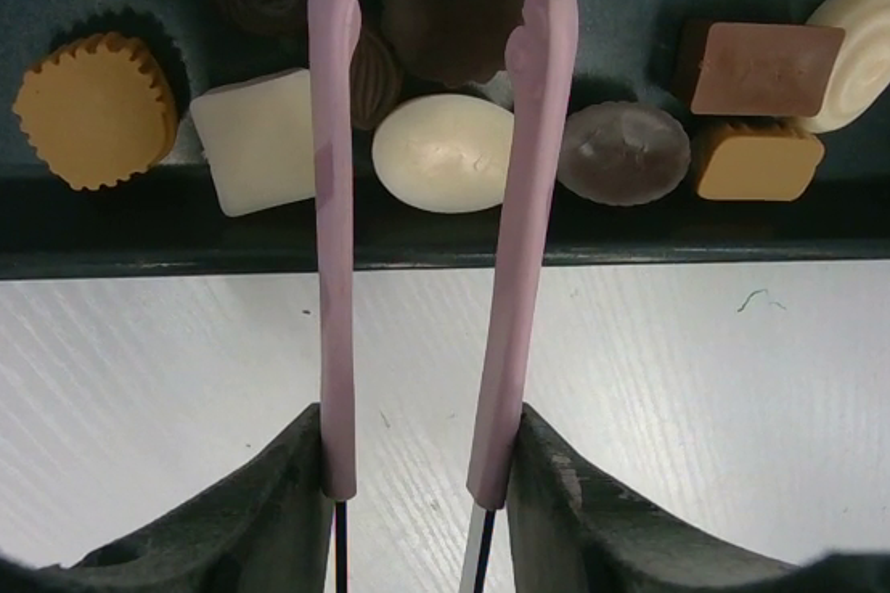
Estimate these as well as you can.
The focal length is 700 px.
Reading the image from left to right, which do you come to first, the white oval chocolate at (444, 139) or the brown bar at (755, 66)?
The white oval chocolate.
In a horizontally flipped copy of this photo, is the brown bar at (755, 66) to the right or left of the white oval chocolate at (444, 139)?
Left.
